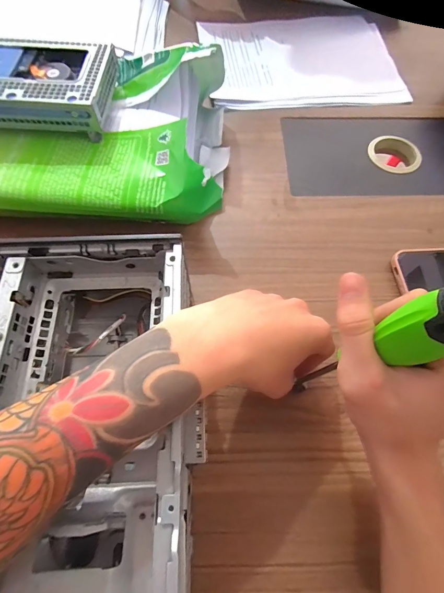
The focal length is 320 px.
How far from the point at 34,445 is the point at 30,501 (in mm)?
24

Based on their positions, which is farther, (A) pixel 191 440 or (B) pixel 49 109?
(B) pixel 49 109

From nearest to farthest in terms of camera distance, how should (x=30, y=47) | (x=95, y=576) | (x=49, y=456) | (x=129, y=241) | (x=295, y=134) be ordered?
1. (x=49, y=456)
2. (x=95, y=576)
3. (x=129, y=241)
4. (x=30, y=47)
5. (x=295, y=134)

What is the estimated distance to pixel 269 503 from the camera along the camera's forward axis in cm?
26.1

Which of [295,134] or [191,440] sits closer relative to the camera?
[191,440]

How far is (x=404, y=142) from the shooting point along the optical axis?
442 mm

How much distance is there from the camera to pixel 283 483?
0.876 feet

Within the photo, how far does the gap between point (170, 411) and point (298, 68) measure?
586 millimetres

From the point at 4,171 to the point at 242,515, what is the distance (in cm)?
40.1

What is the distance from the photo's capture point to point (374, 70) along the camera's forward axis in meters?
0.524

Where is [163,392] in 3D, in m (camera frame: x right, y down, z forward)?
(-0.031, 0.052, 0.172)

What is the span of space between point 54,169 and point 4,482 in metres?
0.305

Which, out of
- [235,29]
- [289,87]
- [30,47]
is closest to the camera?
[30,47]

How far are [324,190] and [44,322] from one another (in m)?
0.351

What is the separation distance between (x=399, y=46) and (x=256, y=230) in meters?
0.500

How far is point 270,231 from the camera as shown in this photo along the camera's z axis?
1.249 feet

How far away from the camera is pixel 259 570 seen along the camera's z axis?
0.243m

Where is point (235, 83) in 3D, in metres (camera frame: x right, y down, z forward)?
(0.021, -0.329, 0.494)

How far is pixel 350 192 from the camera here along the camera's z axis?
0.411 metres

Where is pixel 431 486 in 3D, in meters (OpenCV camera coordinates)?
(0.124, 0.112, 0.189)

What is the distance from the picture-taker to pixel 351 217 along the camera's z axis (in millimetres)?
385

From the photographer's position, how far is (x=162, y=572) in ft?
0.546
